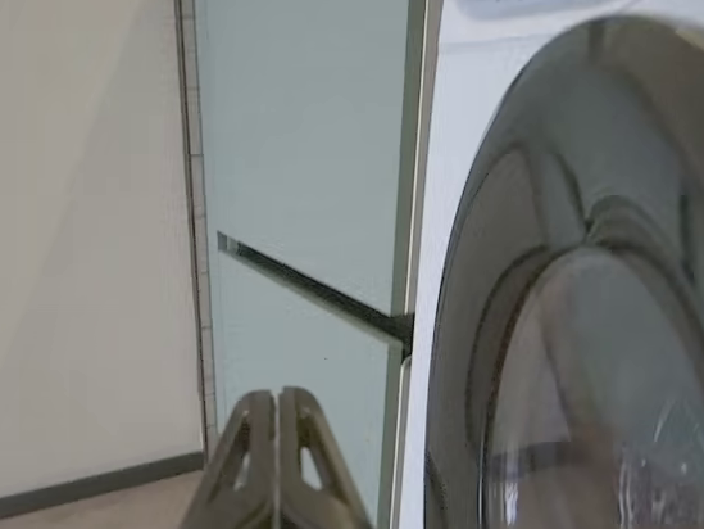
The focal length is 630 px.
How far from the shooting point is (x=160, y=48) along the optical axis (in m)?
1.118

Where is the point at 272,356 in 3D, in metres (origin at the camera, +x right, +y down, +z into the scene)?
(-0.121, 0.139, 0.940)

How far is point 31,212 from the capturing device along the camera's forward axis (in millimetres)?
1047

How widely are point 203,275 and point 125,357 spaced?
0.220 metres

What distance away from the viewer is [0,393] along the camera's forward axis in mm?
1061

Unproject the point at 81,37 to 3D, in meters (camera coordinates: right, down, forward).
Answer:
(-0.457, -0.383, 1.053)

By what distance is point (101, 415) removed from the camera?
1.160m

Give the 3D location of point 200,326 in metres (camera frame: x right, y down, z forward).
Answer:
(-0.302, 0.124, 1.228)

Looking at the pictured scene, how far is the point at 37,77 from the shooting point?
1.026 meters

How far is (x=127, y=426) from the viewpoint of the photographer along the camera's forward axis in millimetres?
1188

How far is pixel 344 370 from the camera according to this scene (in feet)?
2.444

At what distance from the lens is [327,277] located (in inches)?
30.51

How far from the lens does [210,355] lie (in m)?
1.233
